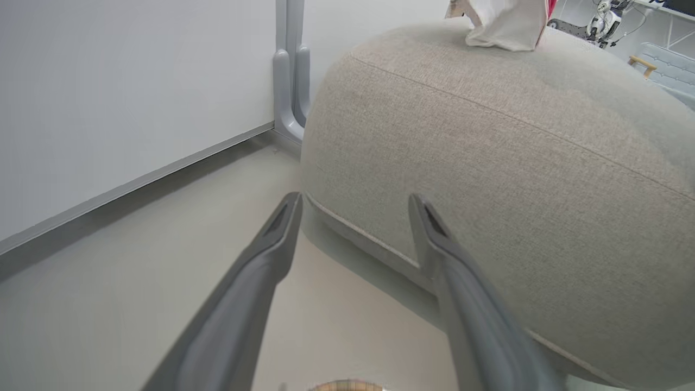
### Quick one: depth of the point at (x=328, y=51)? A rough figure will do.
Around 27 in.

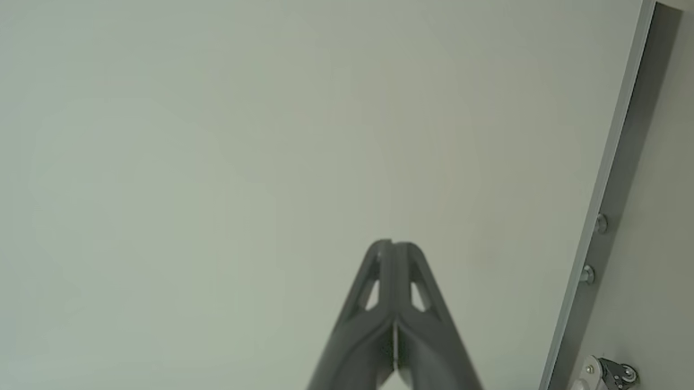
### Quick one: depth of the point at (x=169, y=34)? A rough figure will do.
Around 23 in.

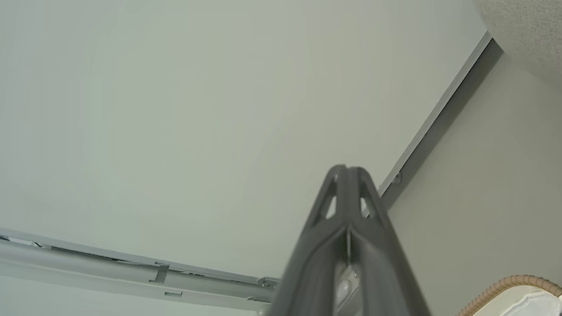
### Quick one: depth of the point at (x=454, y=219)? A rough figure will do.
Around 25 in.

